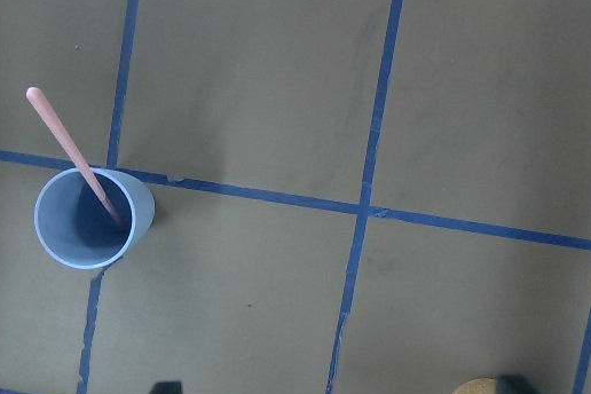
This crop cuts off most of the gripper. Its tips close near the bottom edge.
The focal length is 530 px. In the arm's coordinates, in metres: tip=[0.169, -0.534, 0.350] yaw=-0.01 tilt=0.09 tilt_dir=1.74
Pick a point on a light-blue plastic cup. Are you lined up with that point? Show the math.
Light-blue plastic cup: pixel (77, 230)
Going straight down, the gripper lands at: (317, 251)
Gap right in the image ≈ -0.208 m
Gap up in the image ≈ 0.029 m
Image right, in the arm's axes = (cos(yaw), sin(yaw)) = (cos(-0.01), sin(-0.01)) = (1.000, -0.010)
Image up, in the arm's axes = (-sin(yaw), cos(yaw)) = (0.010, 1.000)
Move = gap right · image right + gap up · image up = -0.208 · (1.000, -0.010) + 0.029 · (0.010, 1.000) = (-0.208, 0.031) m
Target = tip + move = (0.169, -0.534) + (-0.208, 0.031) = (-0.039, -0.503) m
Length of the move = √((-0.208)² + 0.031²) = 0.210 m
Lined up (within 0.02 m)? 0.210 ≥ 0.02, so no
